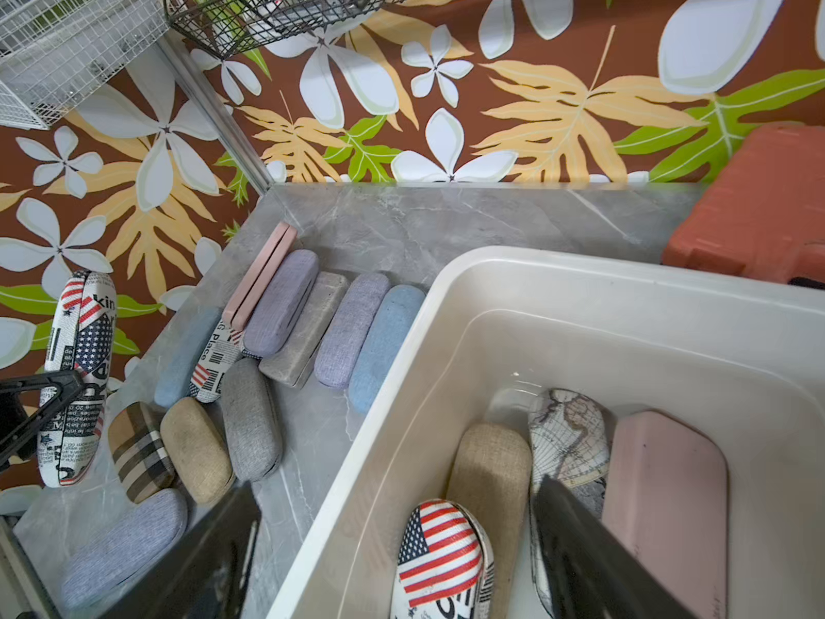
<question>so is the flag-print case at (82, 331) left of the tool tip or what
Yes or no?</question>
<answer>yes</answer>
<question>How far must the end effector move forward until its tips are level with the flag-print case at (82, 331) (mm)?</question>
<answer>Still 171 mm.</answer>
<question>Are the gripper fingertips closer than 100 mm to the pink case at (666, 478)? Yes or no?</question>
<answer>no</answer>
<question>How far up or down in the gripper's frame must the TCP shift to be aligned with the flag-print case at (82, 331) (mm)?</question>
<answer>It's 49 mm down in the gripper's frame.</answer>
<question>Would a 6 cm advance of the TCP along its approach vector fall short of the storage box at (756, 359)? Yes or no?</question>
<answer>yes</answer>
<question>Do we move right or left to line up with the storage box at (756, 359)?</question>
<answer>Right.</answer>
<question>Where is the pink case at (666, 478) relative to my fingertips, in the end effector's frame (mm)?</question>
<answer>Move the gripper 198 mm right, 121 mm down and 108 mm forward.</answer>
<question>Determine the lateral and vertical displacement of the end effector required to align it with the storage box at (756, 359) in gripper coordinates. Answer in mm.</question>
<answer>You'd move 206 mm right and 22 mm down.</answer>
